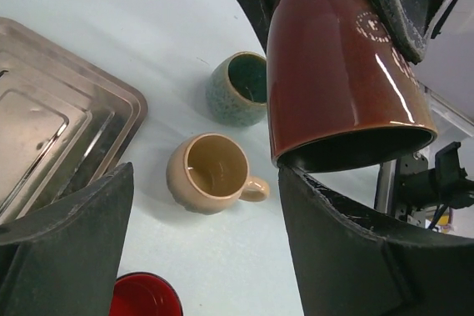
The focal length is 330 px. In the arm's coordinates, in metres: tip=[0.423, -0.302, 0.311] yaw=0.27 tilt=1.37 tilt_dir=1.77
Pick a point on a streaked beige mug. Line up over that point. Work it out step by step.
Streaked beige mug: pixel (208, 170)
Going straight down, the gripper lands at: (128, 251)
Error right in the picture ≈ 0.098 m
Error up in the picture ≈ 0.110 m
Picture right, in the arm's axes = (cos(yaw), sin(yaw)) = (cos(0.27), sin(0.27)) = (0.964, 0.267)
Picture up, in the arm's axes = (-sin(yaw), cos(yaw)) = (-0.267, 0.964)
Move = error right × picture right + error up × picture up = 0.098 × (0.964, 0.267) + 0.110 × (-0.267, 0.964) = (0.065, 0.132) m
Goal = tip + move = (0.423, -0.302) + (0.065, 0.132) = (0.488, -0.170) m
Distance to move = √(0.065² + 0.132²) = 0.147 m
Lined up already (within 0.02 m)? 0.147 ≥ 0.02, so no
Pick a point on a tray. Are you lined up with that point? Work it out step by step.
Tray: pixel (37, 122)
Going straight down, the gripper lands at: (128, 251)
Error right in the picture ≈ -0.134 m
Error up in the picture ≈ 0.151 m
Picture right, in the arm's axes = (cos(yaw), sin(yaw)) = (cos(0.27), sin(0.27)) = (0.964, 0.267)
Picture up, in the arm's axes = (-sin(yaw), cos(yaw)) = (-0.267, 0.964)
Move = error right × picture right + error up × picture up = -0.134 × (0.964, 0.267) + 0.151 × (-0.267, 0.964) = (-0.169, 0.110) m
Goal = tip + move = (0.423, -0.302) + (-0.169, 0.110) = (0.254, -0.192) m
Distance to move = √((-0.169)² + 0.110²) = 0.202 m
Lined up (within 0.02 m)? 0.202 ≥ 0.02, so no
